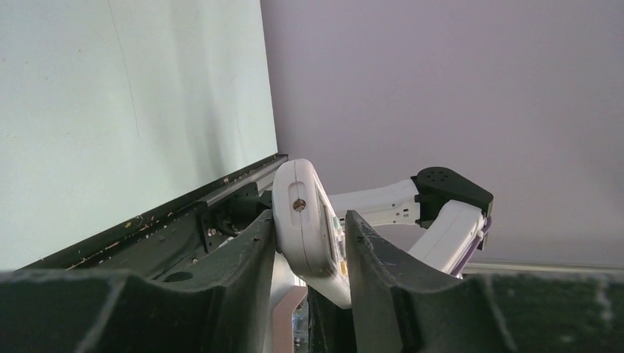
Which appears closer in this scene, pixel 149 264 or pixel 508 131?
pixel 149 264

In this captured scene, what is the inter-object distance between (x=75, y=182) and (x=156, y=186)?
109mm

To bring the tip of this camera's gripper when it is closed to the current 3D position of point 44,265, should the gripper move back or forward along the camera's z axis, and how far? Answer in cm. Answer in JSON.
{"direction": "forward", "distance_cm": 14.3}

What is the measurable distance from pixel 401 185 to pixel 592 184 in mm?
481

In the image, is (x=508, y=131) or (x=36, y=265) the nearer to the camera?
(x=36, y=265)

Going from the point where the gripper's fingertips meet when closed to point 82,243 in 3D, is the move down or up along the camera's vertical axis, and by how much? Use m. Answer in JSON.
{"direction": "down", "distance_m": 0.051}

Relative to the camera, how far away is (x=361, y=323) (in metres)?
0.097

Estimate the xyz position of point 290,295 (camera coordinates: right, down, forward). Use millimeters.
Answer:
(-63, 311, 828)

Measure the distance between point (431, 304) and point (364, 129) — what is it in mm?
750

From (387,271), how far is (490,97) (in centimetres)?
73.4

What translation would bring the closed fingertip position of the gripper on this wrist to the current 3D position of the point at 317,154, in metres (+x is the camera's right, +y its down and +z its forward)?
(0.010, -0.076, 0.678)

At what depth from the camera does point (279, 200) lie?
0.137 meters

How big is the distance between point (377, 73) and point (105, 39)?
1.780 feet

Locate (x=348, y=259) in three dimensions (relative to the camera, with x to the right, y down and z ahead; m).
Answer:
(0.014, 0.033, 0.127)

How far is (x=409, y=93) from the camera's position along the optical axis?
0.725 metres

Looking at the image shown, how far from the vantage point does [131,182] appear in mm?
385

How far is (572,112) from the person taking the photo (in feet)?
2.134

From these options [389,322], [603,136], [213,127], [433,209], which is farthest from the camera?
[603,136]

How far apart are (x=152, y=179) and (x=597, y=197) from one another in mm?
875

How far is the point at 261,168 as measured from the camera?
0.731 meters

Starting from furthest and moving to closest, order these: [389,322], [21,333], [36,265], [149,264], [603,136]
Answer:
[603,136] → [149,264] → [36,265] → [389,322] → [21,333]

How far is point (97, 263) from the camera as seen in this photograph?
0.340 meters

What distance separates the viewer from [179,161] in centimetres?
46.8

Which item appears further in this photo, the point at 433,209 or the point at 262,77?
the point at 262,77

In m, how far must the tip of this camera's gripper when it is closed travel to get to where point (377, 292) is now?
0.078

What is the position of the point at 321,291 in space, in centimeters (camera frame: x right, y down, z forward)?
(0.4, 5.6, 15.5)

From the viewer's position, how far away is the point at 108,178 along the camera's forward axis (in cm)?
35.6
